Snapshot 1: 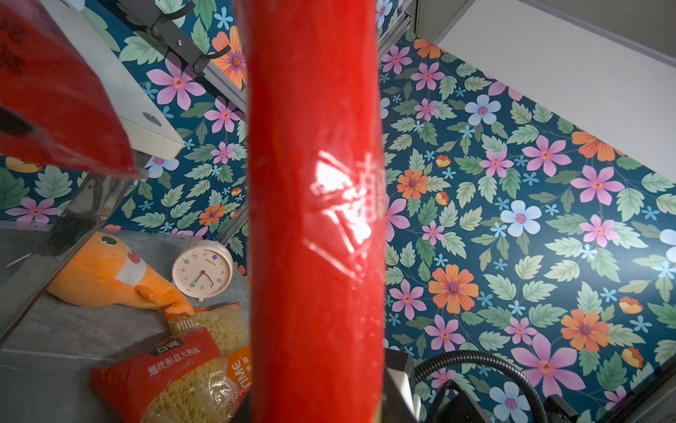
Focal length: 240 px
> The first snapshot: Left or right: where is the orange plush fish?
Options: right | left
left
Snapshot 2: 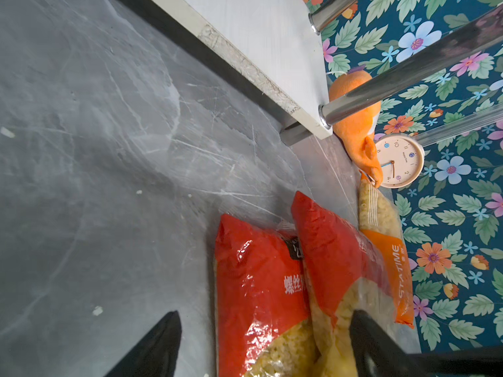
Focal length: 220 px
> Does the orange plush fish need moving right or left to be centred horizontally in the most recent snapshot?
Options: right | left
left
